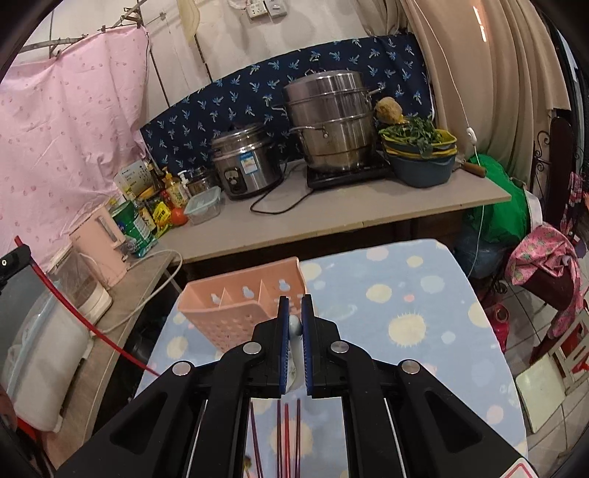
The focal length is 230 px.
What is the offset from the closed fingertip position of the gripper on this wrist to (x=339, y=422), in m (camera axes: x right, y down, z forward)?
(0.056, 0.195, 0.102)

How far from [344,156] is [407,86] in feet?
1.640

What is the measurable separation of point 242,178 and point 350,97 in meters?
0.464

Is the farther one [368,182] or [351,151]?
[368,182]

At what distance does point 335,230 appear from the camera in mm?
548

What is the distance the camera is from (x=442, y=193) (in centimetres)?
53.4

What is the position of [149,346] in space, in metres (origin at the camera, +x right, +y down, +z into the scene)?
(-0.472, 0.321, 0.571)

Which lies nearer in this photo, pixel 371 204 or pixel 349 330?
pixel 349 330

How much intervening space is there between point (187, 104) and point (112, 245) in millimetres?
737

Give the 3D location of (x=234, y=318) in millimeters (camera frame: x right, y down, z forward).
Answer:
(-82, 94, 283)

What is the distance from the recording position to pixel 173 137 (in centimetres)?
96.5

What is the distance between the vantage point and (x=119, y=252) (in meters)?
0.613

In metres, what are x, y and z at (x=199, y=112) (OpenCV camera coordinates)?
(-0.462, -0.646, 0.882)

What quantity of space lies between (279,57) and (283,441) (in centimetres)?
118.6

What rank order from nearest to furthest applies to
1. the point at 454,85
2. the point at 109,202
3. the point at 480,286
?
the point at 454,85, the point at 109,202, the point at 480,286

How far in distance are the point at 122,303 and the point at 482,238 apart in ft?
4.015

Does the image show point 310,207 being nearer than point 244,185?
Yes

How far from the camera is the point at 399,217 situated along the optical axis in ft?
1.696

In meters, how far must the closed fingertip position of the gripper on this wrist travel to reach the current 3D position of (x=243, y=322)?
0.185

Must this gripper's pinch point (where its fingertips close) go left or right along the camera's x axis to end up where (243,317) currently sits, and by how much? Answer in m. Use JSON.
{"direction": "left", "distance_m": 0.069}

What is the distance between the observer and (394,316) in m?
0.338

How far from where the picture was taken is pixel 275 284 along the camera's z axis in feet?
1.083

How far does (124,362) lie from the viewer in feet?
1.644

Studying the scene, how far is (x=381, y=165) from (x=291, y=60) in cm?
61.3

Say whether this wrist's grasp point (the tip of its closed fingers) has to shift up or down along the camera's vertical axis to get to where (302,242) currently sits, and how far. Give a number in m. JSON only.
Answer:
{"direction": "up", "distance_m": 0.049}

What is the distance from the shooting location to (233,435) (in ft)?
0.122

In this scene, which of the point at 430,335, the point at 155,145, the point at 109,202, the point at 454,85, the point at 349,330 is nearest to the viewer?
the point at 430,335
